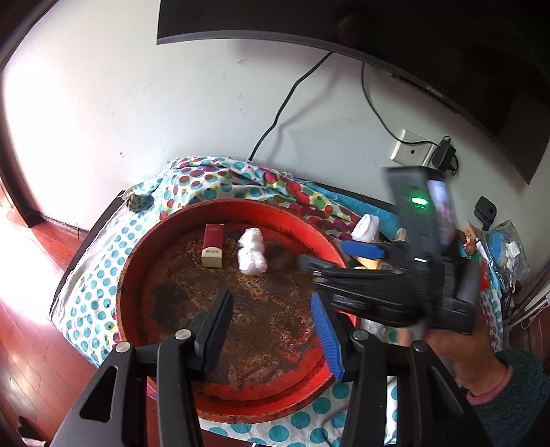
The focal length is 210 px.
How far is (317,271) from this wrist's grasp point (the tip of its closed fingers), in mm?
53

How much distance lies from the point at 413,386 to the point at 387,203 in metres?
0.543

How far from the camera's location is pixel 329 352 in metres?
0.078

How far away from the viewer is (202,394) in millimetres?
187

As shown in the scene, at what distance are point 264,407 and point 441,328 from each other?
197 mm

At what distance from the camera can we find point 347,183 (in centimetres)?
48.9

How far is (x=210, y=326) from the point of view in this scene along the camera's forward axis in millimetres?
83

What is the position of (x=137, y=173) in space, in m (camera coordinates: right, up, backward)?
(-0.419, 0.201, -0.543)

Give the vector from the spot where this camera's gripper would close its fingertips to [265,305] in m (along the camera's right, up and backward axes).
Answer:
(-0.008, -0.059, -0.149)

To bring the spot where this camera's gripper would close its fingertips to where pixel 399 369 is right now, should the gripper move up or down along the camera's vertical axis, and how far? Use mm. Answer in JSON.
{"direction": "down", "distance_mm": 17}

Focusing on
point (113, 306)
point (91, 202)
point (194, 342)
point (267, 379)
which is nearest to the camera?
point (194, 342)

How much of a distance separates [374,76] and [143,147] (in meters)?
0.595

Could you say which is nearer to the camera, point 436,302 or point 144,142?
point 436,302

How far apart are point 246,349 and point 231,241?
17.3 cm

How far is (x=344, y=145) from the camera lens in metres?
0.419

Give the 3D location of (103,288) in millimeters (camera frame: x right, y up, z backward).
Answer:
(-399, -121, -373)

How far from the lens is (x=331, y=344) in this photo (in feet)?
0.255

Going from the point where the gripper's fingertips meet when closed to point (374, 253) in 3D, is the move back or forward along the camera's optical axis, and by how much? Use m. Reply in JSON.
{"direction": "forward", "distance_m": 0.078}

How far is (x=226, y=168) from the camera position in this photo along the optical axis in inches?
16.74

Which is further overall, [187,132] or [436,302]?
[187,132]

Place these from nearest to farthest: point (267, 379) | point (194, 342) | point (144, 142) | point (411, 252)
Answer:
1. point (194, 342)
2. point (411, 252)
3. point (267, 379)
4. point (144, 142)

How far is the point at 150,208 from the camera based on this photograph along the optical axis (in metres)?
0.534

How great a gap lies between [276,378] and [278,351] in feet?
0.118

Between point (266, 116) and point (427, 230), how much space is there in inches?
15.99

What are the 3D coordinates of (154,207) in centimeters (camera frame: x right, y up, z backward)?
(-32.9, 8.3, -52.3)

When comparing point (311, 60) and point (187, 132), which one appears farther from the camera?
point (187, 132)

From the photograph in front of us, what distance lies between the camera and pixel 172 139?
17.91 inches
